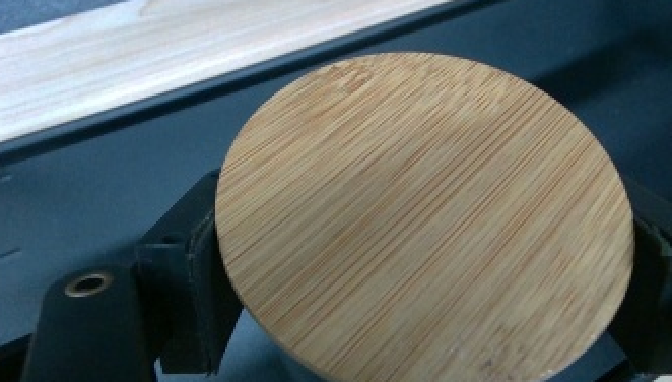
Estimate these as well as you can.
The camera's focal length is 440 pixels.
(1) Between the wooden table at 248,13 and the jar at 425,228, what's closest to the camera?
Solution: the jar
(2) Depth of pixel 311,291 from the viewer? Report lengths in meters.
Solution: 0.055 meters
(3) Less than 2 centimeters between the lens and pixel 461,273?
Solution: no
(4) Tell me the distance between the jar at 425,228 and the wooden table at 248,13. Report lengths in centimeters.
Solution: 26.4 centimeters
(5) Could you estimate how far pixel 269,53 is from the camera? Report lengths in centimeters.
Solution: 26.3 centimeters
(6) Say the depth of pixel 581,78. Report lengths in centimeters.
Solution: 22.9 centimeters
